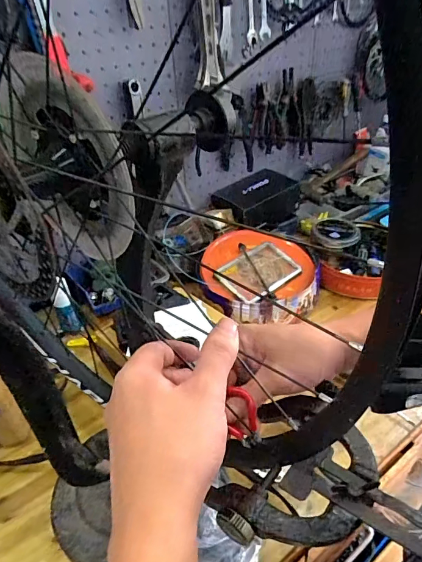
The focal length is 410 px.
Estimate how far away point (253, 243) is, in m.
0.982
